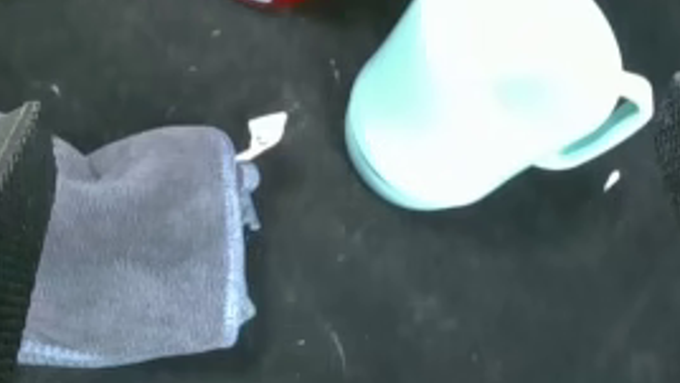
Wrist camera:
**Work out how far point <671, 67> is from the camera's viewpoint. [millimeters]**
450mm

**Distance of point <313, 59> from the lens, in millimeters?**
364mm

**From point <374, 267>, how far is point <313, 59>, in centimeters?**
9.7cm

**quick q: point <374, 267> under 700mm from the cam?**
yes

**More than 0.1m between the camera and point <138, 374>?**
yes

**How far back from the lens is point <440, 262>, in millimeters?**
350mm

